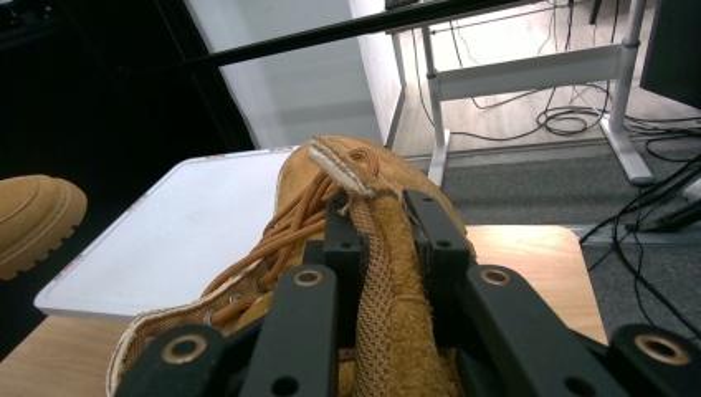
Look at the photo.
the spot at pixel column 233, row 90 depth (m): 1.85
estimated 3D distance, the spot at pixel column 233, row 90 to the spot at pixel column 639, row 91 (m): 2.02
the spot at pixel column 639, row 91 distance from viewpoint (m): 1.75
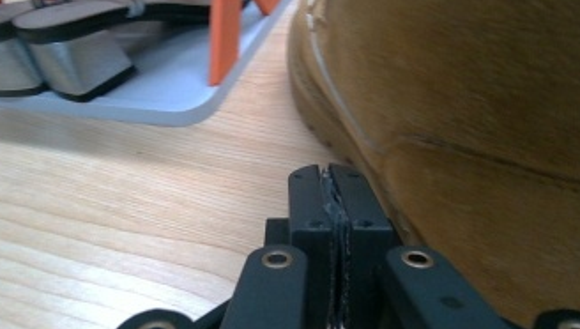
the spot at pixel column 409, row 29 depth (m): 0.08
estimated 3D distance, the spot at pixel column 154, row 4 to the spot at pixel column 315, row 66 (m): 0.17
the spot at pixel column 227, row 257 distance from viewpoint (m): 0.18
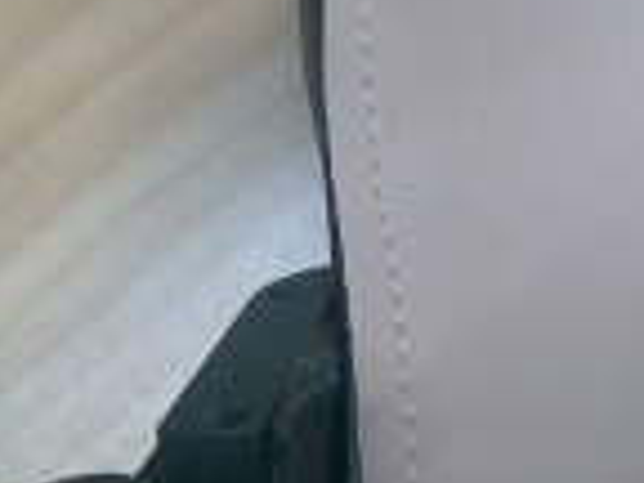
the spot at pixel column 574, row 453 depth (m): 0.08
estimated 3D distance, the spot at pixel column 6, row 100 to the spot at pixel column 315, row 422 (m): 0.09
the spot at pixel column 409, row 190 distance from viewpoint (m): 0.10
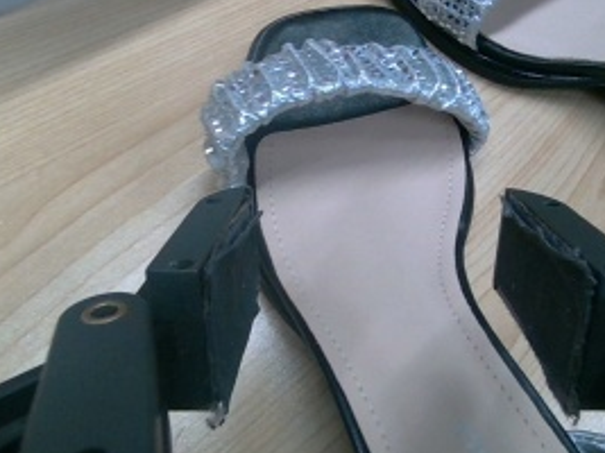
the spot at pixel column 338, row 21 depth (m): 0.19
estimated 3D distance, the spot at pixel column 379, row 39 to the spot at pixel column 338, row 21 (m): 0.02
the spot at pixel column 497, row 37 distance from viewpoint (m): 0.21
